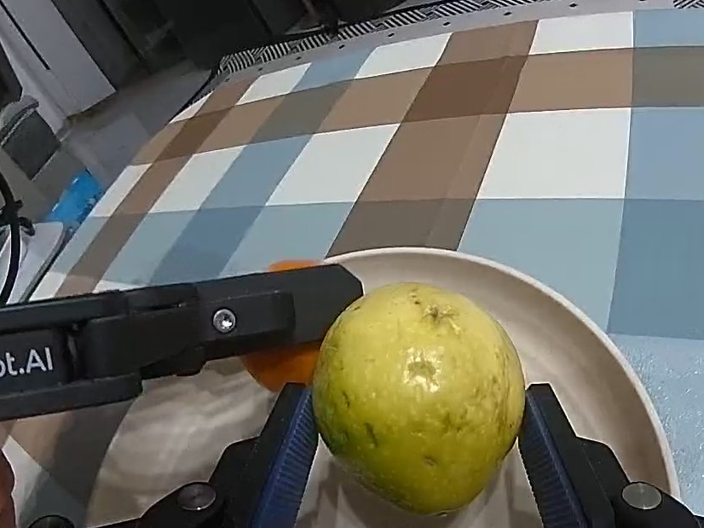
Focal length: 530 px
Question: will need to grip the green fruit, how wide is it
Answer in mm.
Answer: Looks like 46 millimeters.

